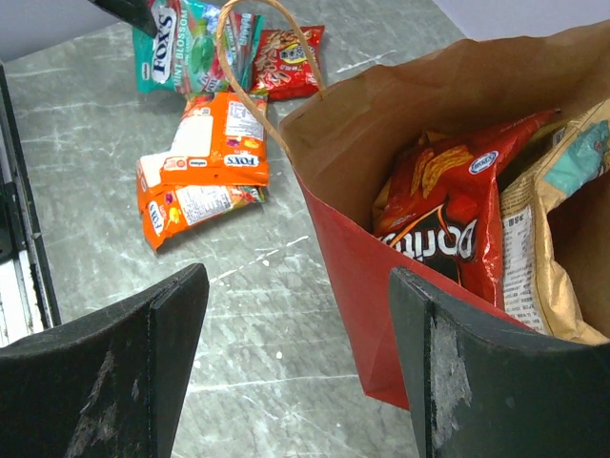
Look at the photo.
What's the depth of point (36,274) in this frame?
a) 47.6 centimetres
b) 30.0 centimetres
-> a
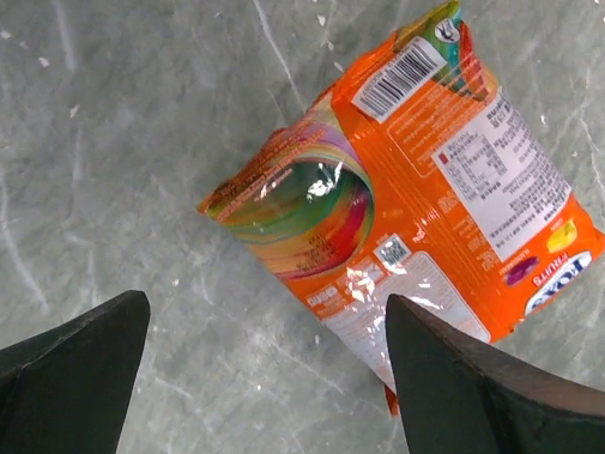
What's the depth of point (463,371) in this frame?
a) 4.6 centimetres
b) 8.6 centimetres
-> b
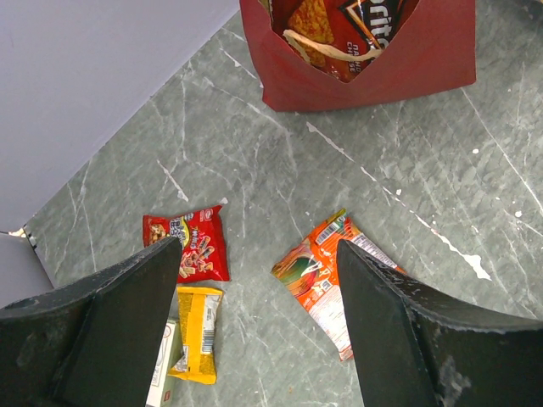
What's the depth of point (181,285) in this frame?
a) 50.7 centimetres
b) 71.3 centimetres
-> a
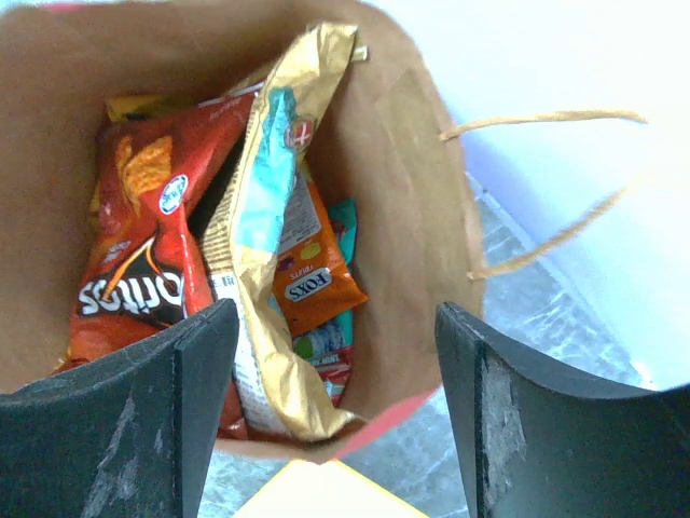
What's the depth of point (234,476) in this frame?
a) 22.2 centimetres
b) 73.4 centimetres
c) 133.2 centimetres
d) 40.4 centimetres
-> d
